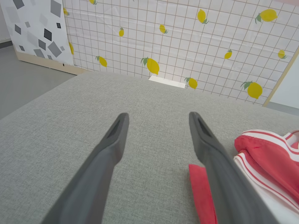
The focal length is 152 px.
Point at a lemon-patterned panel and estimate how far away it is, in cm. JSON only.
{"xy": [172, 37], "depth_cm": 78.9}
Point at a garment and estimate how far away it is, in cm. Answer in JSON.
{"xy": [280, 155], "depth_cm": 16.3}
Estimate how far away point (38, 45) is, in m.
1.048
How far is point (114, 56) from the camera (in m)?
0.936
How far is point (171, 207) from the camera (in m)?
0.163
